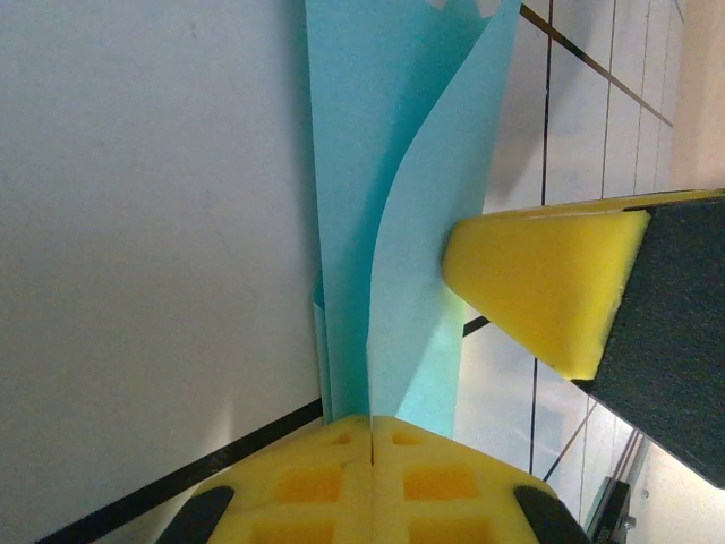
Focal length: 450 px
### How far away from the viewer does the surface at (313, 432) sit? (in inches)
3.2 inches.

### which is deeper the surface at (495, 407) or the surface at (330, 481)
The surface at (495, 407).

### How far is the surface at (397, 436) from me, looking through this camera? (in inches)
3.2 inches.

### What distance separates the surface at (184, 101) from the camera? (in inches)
2.5 inches.

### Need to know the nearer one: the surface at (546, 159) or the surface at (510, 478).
The surface at (510, 478).

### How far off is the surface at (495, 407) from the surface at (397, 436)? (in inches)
3.7 inches.

